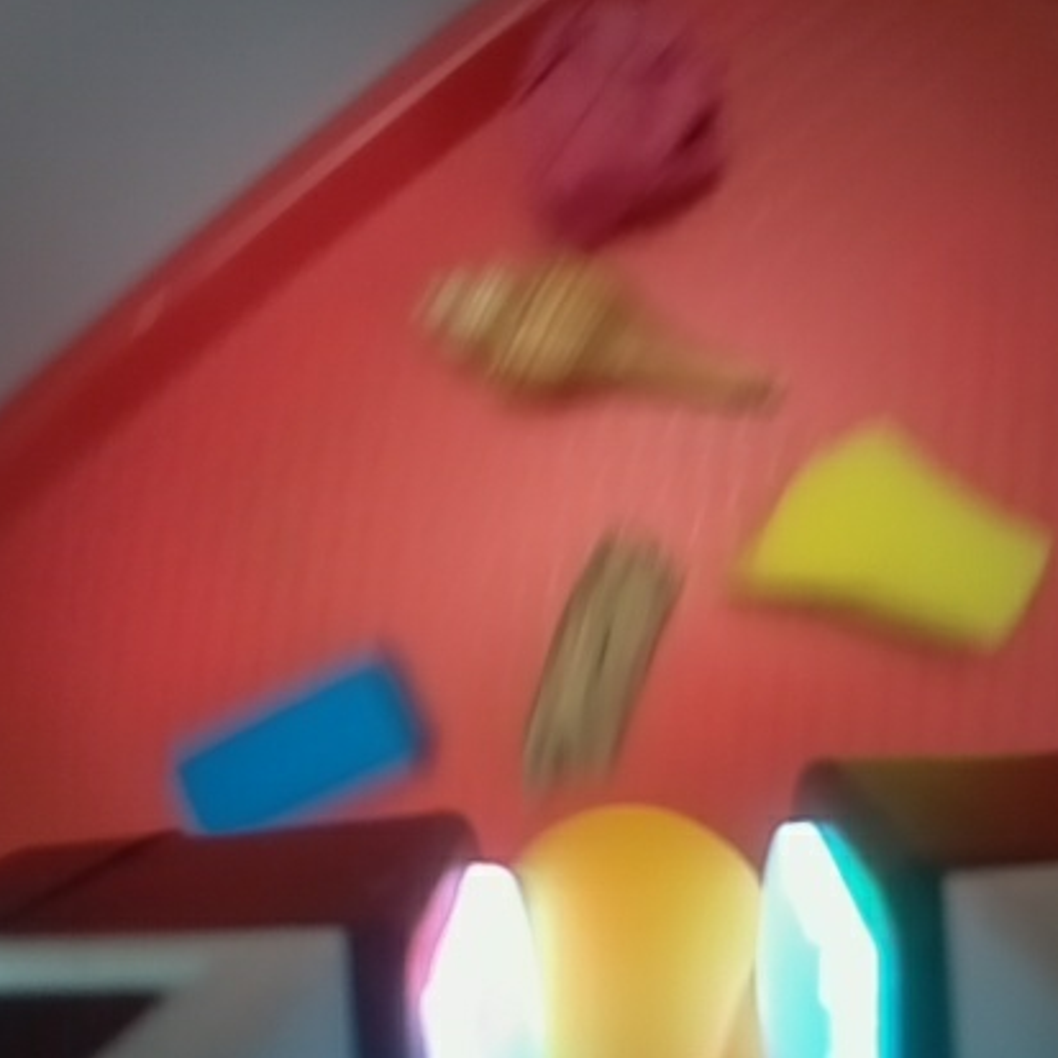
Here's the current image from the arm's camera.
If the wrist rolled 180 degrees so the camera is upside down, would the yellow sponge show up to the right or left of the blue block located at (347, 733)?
Left.

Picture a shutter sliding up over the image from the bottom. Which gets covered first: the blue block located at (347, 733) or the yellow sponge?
The blue block.

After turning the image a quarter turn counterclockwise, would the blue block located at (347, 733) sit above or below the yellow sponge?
Below.

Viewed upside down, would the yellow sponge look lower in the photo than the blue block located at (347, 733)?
Yes.

